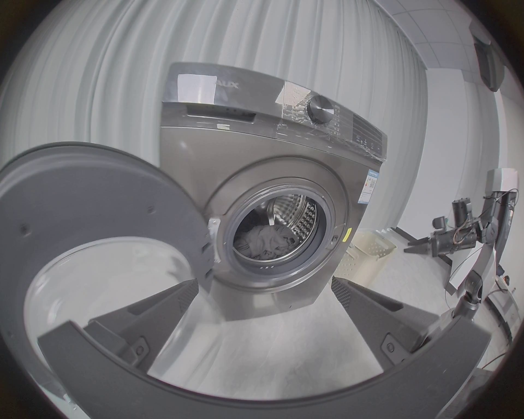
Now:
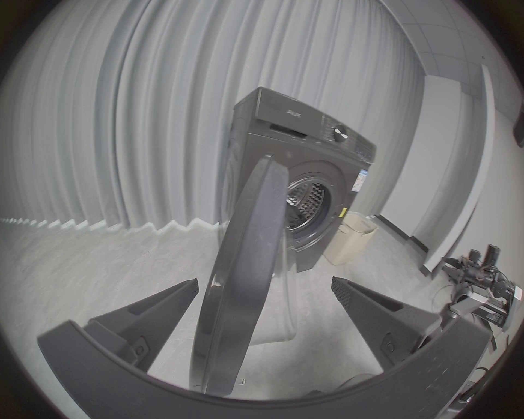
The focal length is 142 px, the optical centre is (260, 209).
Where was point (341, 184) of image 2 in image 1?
[339, 194]
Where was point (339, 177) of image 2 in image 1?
[335, 184]
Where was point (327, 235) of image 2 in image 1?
[326, 266]
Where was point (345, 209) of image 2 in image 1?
[349, 229]
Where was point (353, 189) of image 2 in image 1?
[360, 200]
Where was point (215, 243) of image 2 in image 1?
hidden
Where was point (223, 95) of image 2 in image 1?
hidden
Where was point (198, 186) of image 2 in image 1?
hidden
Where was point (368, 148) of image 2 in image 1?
[376, 137]
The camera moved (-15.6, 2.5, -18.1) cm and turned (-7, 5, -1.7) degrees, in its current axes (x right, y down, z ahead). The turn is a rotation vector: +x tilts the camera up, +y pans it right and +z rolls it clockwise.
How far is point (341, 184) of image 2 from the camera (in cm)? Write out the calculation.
Match in image 1: (339, 194)
Lens distortion: too large to triangulate
Estimated depth ≈ 55.8 cm
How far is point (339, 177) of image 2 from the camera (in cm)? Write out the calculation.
Match in image 1: (335, 184)
Lens distortion: too large to triangulate
Estimated depth ≈ 53.4 cm
